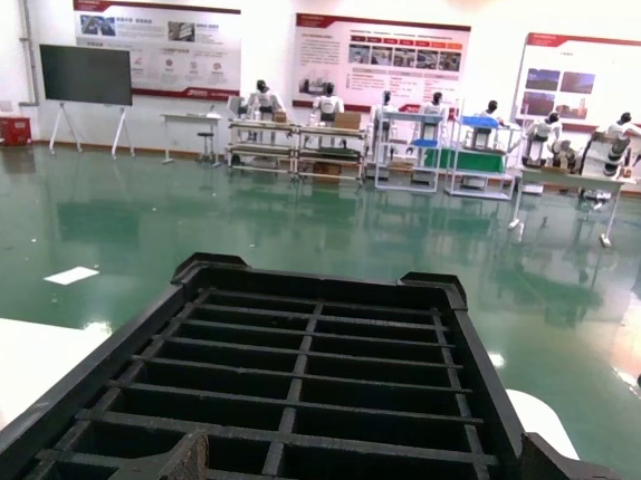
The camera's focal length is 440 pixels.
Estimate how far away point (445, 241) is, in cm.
404.8
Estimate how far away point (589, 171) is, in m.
4.509
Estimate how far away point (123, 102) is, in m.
6.280
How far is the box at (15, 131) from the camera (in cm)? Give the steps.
Physical span ~ 42.7 cm
Edges: (15, 116), (15, 145)
Span in pixels = 145 - 116 = 29 px
Distance from the camera = focal length * physical span / span in pixels = 440 * 42.7 / 29 = 647.9 cm
